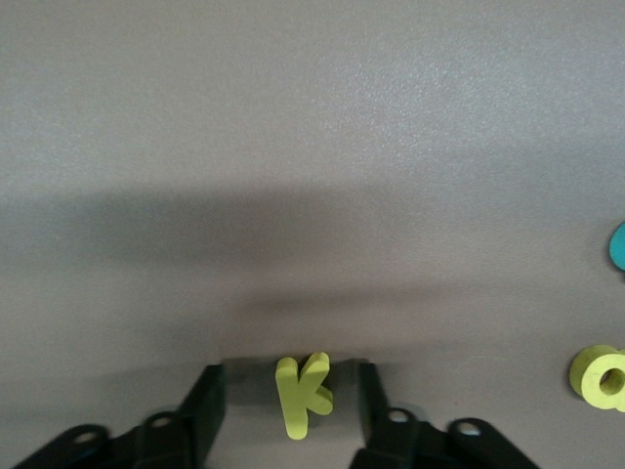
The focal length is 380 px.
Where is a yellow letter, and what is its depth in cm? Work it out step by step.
Pixel: (305, 393)
Endpoints: (280, 400), (330, 392)
Size in pixels = sqrt((330 - 280)^2 + (400 - 392)^2) = 51 px
Real size: about 2.0 cm
Distance from the camera = focal length * real size / size in pixels = 380 * 2.0 / 51 = 14.9 cm
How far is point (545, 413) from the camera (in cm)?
16.0
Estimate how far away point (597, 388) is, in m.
0.152
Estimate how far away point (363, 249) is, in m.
0.146
